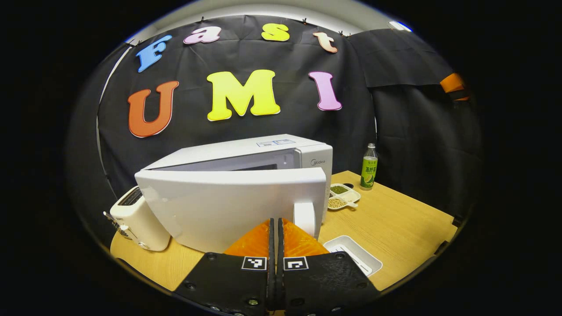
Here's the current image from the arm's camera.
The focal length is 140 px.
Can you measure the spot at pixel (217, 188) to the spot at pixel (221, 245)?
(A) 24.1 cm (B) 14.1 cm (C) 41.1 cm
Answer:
(B) 14.1 cm
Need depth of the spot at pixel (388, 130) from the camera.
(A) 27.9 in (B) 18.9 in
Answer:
(A) 27.9 in
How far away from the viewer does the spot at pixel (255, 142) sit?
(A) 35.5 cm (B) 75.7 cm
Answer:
(A) 35.5 cm
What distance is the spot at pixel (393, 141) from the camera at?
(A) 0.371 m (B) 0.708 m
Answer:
(B) 0.708 m
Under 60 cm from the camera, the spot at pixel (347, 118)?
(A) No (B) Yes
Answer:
(A) No
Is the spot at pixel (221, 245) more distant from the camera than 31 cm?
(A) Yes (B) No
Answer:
(B) No
